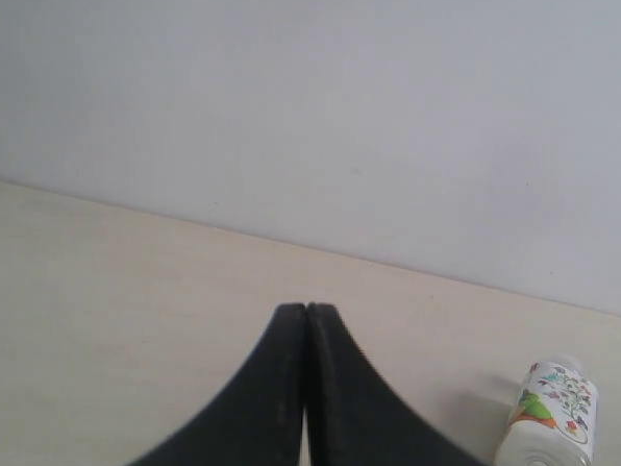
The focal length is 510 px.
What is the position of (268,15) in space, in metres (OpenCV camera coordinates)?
(-0.047, -0.242, 0.560)

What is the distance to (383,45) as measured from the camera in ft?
1.910

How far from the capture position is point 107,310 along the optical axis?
0.474 m

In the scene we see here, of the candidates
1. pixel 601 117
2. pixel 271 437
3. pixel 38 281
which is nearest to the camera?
pixel 271 437

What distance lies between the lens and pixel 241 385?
0.082 meters

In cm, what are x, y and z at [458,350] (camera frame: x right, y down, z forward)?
(16.4, 12.9, 57.8)

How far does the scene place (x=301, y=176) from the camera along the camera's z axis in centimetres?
65.8

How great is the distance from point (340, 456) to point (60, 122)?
64.7 cm

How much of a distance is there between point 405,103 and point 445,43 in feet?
0.263

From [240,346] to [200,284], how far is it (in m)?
0.106

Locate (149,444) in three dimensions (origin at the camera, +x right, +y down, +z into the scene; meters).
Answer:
(-0.109, 0.142, 0.357)

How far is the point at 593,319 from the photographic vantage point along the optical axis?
0.746 m

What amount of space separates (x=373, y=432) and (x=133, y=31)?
1.941 feet

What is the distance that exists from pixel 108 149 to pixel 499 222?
0.519 meters

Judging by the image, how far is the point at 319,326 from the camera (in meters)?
0.103

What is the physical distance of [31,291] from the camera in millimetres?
472

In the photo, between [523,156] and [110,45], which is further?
[523,156]

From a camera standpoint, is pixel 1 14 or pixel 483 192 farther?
pixel 483 192

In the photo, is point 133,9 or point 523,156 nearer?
point 133,9

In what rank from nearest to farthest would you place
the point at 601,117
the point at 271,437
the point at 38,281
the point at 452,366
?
1. the point at 271,437
2. the point at 38,281
3. the point at 452,366
4. the point at 601,117

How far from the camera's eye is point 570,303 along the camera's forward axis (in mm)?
766

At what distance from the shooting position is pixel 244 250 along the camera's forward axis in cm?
64.6

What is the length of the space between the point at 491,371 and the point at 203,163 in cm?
41.1
